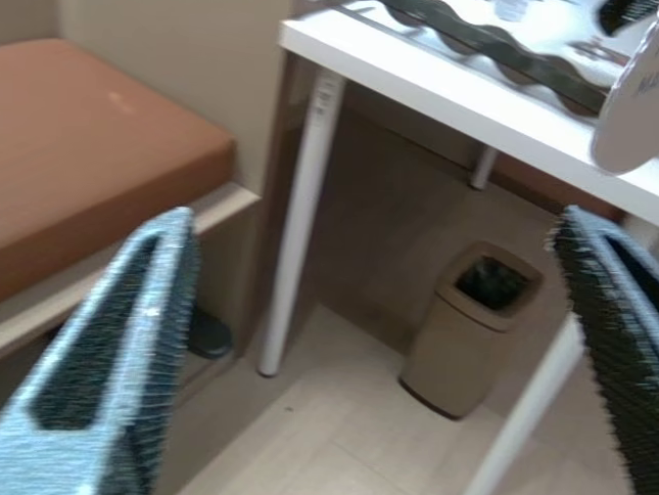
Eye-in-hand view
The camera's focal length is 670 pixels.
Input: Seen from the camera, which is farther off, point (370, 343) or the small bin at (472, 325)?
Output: Point (370, 343).
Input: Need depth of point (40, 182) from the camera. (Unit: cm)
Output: 84 centimeters.
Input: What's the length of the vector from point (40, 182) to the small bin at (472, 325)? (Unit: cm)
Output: 77 centimeters.
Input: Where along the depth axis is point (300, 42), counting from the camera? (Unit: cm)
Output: 90 centimeters.
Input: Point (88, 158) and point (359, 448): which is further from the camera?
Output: Point (359, 448).
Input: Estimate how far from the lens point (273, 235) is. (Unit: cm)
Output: 123 centimeters.
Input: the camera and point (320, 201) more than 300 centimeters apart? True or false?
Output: False.
